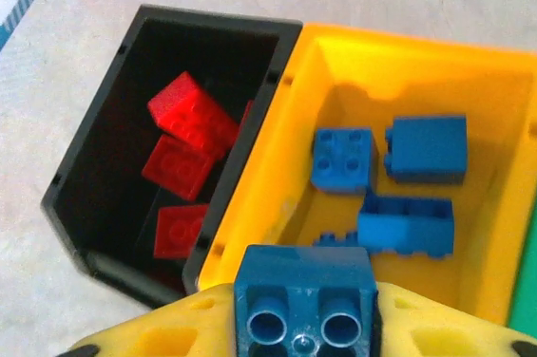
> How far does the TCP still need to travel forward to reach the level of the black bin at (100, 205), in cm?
13.9 cm
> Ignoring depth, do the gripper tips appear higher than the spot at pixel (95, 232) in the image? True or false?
false
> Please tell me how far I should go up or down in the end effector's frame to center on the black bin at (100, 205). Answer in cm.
6.0 cm down
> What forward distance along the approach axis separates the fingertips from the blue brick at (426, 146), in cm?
11.6 cm
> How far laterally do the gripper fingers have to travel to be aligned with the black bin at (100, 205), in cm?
13.3 cm left
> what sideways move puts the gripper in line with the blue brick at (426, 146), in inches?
2.6 in right
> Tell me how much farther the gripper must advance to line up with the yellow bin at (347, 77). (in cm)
14.5 cm
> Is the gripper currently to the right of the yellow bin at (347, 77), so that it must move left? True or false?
false
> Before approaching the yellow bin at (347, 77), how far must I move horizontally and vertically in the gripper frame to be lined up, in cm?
2.6 cm right and 2.3 cm up
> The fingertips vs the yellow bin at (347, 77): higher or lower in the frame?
lower
